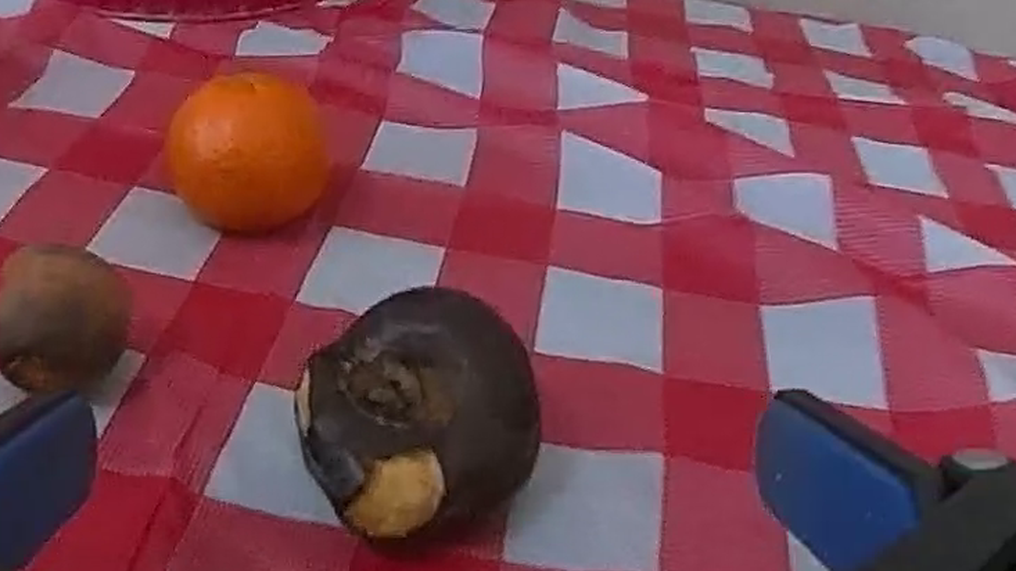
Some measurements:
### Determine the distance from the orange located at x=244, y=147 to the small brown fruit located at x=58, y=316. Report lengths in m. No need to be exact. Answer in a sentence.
From the orange located at x=244, y=147 to the small brown fruit located at x=58, y=316 it is 0.07 m.

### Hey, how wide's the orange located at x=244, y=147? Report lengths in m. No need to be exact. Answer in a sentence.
In reality, the orange located at x=244, y=147 is 0.04 m wide.

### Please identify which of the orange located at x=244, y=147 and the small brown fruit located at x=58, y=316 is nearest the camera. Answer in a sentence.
Measured from the camera, the closer of the orange located at x=244, y=147 and the small brown fruit located at x=58, y=316 is the small brown fruit.

